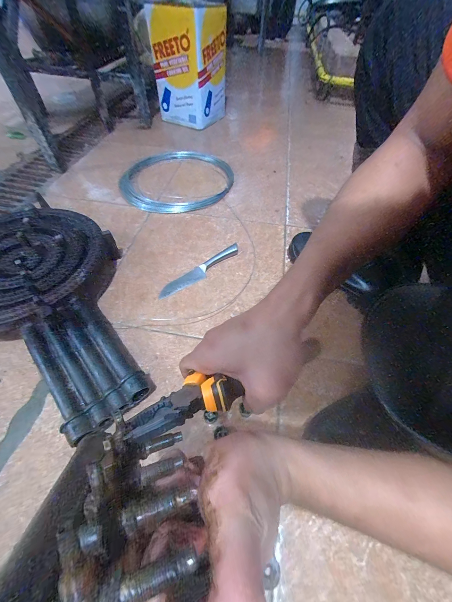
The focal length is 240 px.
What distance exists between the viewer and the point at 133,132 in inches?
41.40

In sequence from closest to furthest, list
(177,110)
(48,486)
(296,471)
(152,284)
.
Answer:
(296,471) → (48,486) → (152,284) → (177,110)

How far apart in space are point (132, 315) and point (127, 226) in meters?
0.302

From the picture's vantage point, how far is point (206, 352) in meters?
0.201

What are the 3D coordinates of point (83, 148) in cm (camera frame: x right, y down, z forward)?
(-57.9, -61.9, 95.3)

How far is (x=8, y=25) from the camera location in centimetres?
75.9

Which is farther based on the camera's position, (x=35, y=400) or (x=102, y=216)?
(x=102, y=216)

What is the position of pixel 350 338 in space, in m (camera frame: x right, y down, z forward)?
(0.121, 0.037, 0.228)

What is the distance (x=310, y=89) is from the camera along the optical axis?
146.2 centimetres

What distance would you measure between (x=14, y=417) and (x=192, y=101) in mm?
1241

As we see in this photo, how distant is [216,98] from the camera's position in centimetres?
107.6

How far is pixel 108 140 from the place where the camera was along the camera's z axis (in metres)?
1.034

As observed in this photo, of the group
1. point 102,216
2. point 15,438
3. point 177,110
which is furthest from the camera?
point 177,110

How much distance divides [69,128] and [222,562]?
150.0cm

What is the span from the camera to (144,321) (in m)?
0.490

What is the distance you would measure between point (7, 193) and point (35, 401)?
2.337ft

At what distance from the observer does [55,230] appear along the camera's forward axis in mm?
531

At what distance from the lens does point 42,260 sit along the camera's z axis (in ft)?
1.600

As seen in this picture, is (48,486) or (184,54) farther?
(184,54)

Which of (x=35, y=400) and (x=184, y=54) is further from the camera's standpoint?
(x=184, y=54)

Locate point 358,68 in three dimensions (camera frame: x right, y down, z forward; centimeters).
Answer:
(79.3, -139.1, 140.5)

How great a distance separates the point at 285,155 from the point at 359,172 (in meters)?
0.837

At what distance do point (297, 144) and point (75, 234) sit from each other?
979 mm
